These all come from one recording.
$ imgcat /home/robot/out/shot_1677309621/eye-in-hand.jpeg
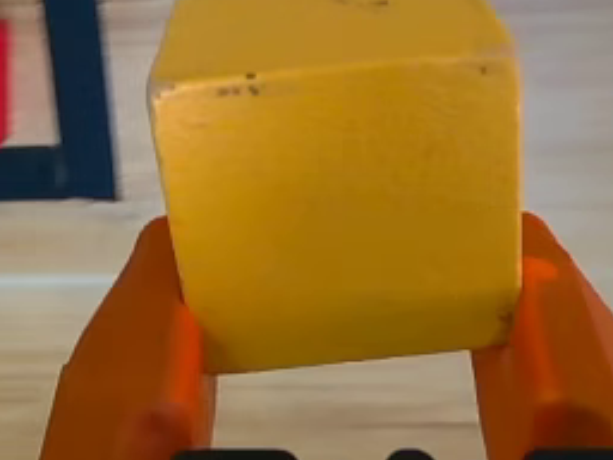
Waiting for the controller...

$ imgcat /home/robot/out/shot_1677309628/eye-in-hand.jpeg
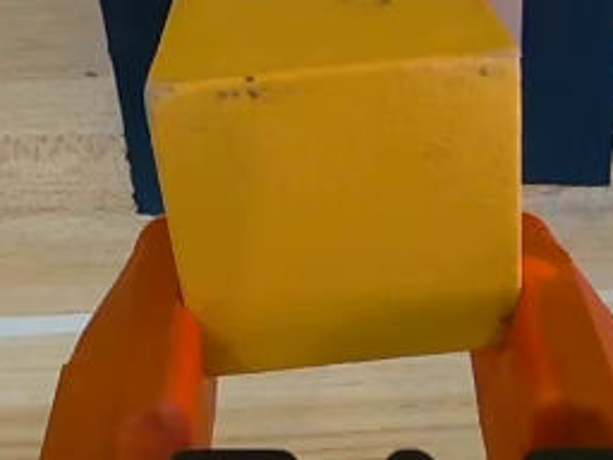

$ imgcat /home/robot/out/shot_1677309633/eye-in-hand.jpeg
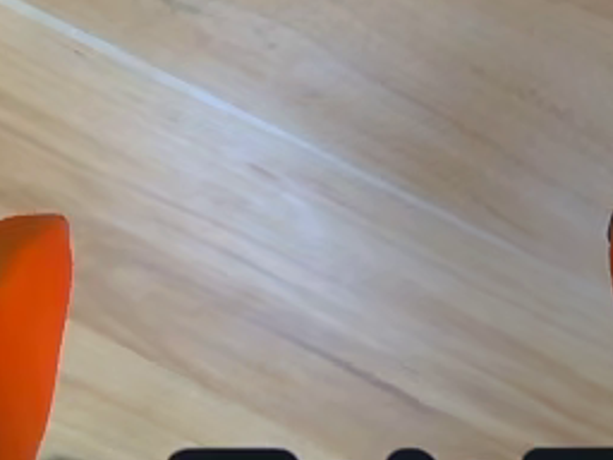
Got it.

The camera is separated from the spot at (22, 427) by 12 cm.
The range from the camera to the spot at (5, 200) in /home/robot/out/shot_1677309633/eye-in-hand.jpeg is 32 cm.
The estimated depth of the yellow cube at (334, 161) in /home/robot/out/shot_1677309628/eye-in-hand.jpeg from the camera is 11 cm.
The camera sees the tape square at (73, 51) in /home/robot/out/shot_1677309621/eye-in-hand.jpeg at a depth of 30 cm.
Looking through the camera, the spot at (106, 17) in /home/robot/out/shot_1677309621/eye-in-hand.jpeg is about 30 cm away.
